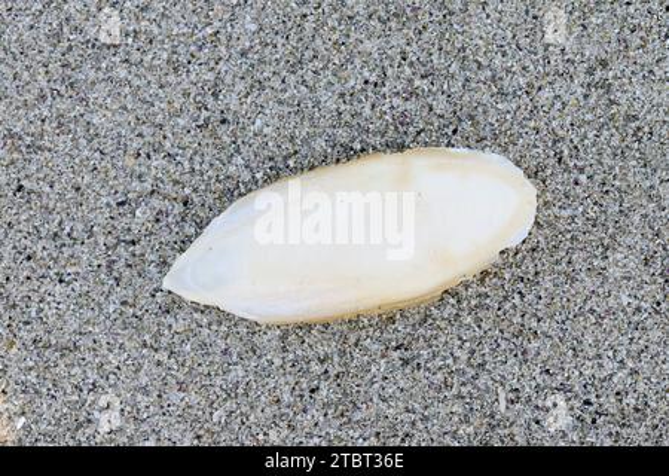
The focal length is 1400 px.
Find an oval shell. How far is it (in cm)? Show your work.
Location: (363, 268)
Endpoints: (164, 286), (535, 194)
Span in the image = sqrt((535 - 164)**2 + (286 - 194)**2) = 382 px
True span ~ 6.5 cm
Distance from the camera = focal length * true span / span in the image = 1400 * 6.5 / 382 = 23.8 cm
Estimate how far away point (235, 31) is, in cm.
24.4
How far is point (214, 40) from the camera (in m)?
0.243
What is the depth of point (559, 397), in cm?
24.3
